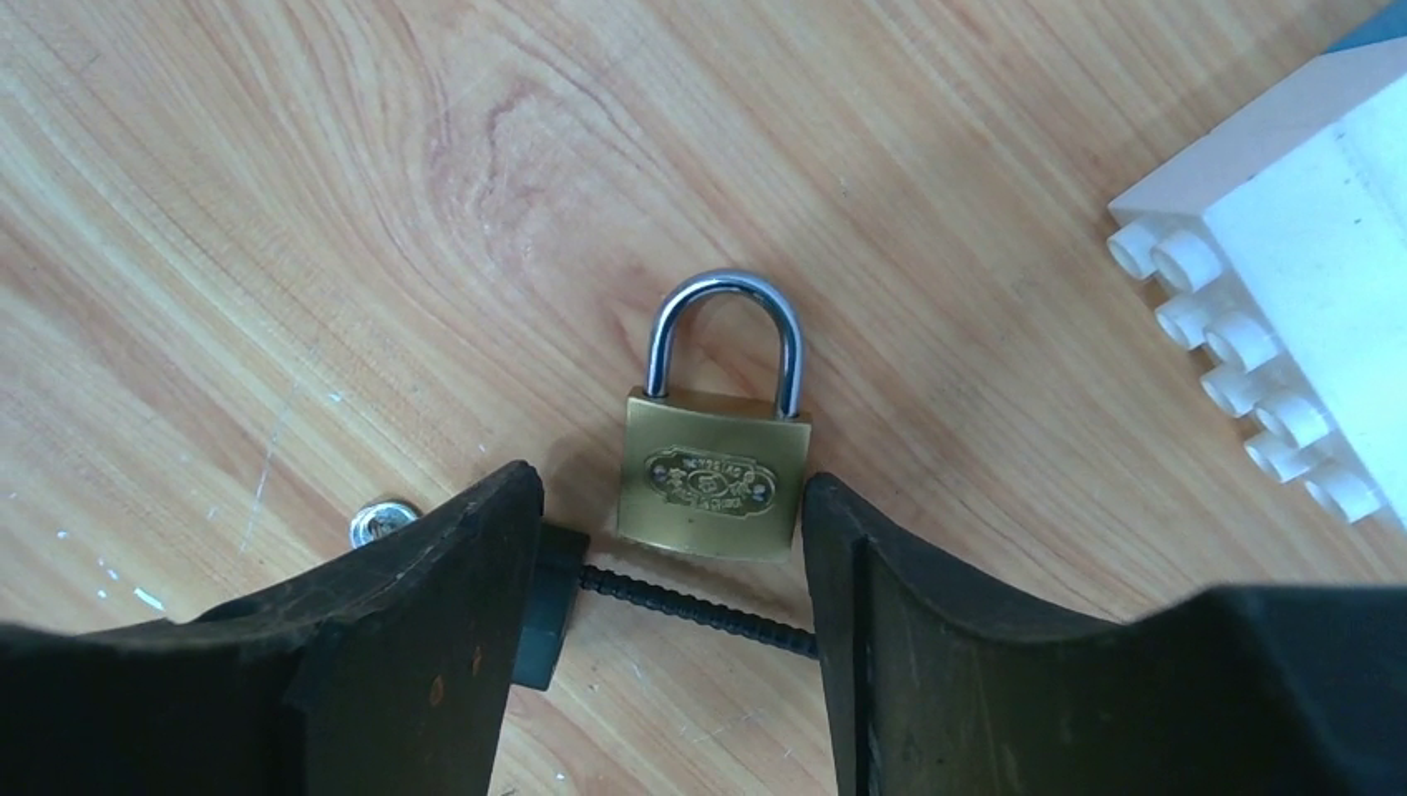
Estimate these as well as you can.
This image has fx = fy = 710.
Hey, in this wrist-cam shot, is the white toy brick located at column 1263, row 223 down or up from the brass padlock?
up
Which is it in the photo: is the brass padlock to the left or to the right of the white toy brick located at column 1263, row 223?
left
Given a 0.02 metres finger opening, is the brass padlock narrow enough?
nope
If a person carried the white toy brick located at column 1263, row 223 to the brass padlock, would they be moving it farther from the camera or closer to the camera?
farther
